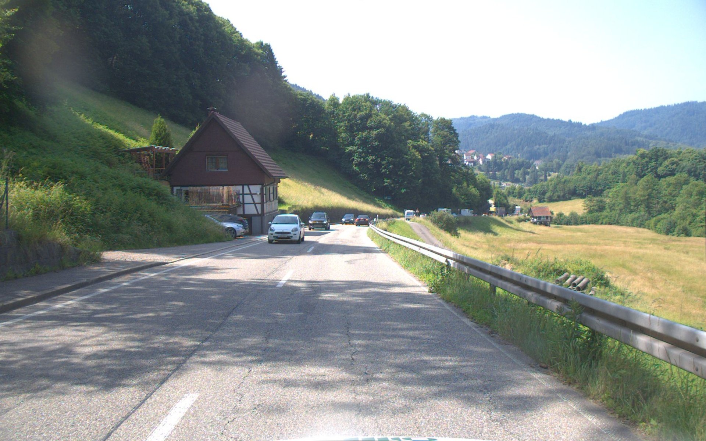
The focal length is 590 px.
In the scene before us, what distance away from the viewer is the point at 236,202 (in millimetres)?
42158

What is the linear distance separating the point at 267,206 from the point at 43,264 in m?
30.9

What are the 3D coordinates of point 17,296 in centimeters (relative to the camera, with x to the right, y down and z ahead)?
(-588, 130, 1024)

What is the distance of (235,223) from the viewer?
115 feet

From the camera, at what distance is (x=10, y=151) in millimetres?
26126

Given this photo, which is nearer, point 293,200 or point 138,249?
point 138,249

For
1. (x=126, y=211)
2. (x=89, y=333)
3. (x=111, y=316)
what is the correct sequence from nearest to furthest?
1. (x=89, y=333)
2. (x=111, y=316)
3. (x=126, y=211)

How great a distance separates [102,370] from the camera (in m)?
5.93

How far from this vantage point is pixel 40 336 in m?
7.63

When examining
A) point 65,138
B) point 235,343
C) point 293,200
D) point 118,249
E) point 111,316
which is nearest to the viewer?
point 235,343

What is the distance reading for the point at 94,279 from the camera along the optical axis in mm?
12904

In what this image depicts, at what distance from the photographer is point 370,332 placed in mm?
7920

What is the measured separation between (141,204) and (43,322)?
59.6 feet

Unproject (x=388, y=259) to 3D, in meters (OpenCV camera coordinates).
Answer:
(1.07, 1.45, 21.03)

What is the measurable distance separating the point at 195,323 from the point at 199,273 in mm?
7419

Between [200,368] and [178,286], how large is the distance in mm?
6913

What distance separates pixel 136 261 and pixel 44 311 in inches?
328

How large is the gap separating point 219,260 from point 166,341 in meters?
12.8

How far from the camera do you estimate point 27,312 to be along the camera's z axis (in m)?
9.44

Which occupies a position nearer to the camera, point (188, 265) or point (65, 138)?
point (188, 265)

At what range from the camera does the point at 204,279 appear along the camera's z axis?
1412 cm

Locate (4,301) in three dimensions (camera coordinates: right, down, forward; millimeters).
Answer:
(-5805, 1326, 9725)

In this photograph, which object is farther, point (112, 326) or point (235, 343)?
point (112, 326)
